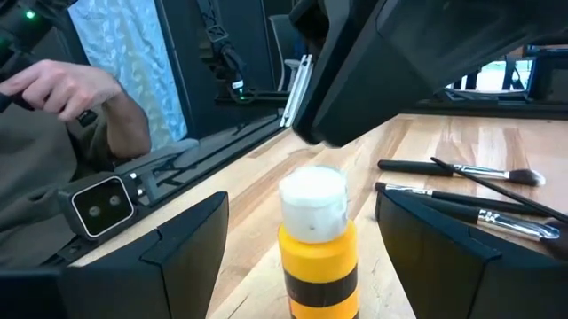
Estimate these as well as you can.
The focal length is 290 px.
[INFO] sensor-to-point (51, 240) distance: 49.4 cm
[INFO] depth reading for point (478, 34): 8.7 cm
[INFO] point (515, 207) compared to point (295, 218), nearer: point (295, 218)
